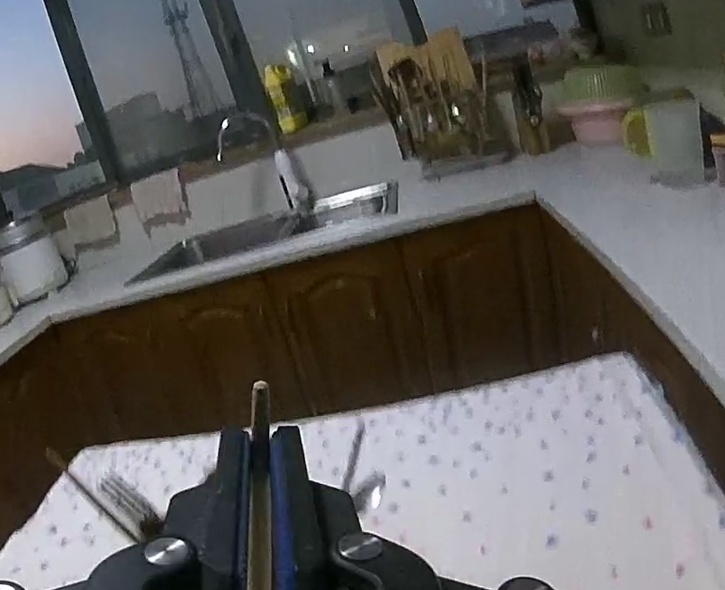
Operator: What's the distance to the point at (126, 102) from the camera position in feet?
Robot: 6
Operator: What's the spatial distance between the point at (126, 102) and the point at (509, 94) in feet?
Robot: 5
Operator: Now determine: the point at (509, 94) or the point at (111, 162), which is farther from the camera?
Robot: point at (111, 162)
Operator: Given the point at (105, 12) and the point at (241, 286), return the one farther from the camera.
Robot: point at (105, 12)
Operator: Find the depth of the point at (424, 315). Report lengths in feet.
Robot: 5
Operator: Range to the point at (174, 408) in feet?
Robot: 5
